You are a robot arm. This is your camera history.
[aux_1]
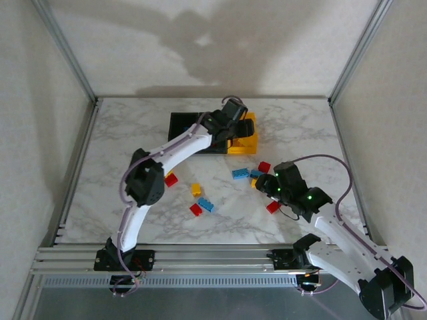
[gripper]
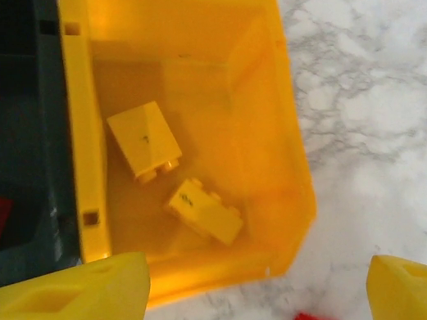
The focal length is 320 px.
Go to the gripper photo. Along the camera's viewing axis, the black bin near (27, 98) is 20.3 cm out.
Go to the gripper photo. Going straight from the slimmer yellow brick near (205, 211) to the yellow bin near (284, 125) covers 7.4 cm.
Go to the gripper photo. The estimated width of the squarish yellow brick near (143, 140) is 3.2 cm.
